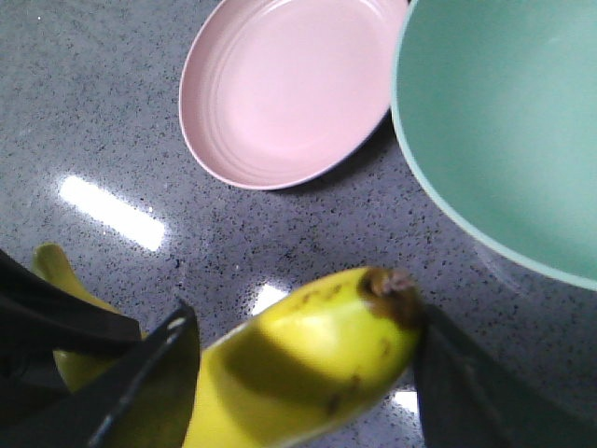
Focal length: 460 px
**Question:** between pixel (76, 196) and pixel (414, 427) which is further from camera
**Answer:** pixel (76, 196)

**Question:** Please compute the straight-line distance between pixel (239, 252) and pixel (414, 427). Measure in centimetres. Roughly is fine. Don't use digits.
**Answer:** seventeen centimetres

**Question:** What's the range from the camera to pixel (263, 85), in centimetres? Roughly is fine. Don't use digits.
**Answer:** thirty-seven centimetres

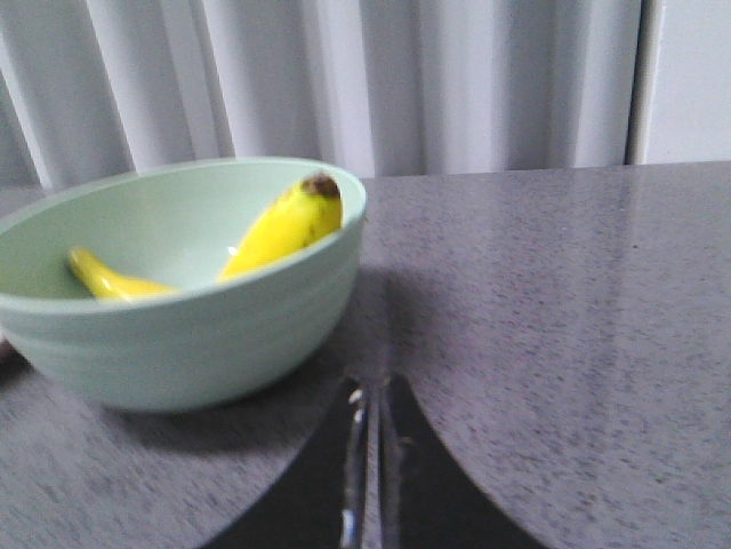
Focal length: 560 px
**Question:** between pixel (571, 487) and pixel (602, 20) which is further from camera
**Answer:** pixel (602, 20)

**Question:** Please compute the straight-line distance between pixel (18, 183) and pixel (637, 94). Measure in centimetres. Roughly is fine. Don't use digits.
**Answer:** seventy-seven centimetres

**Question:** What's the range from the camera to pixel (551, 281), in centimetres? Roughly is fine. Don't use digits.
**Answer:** thirty-nine centimetres

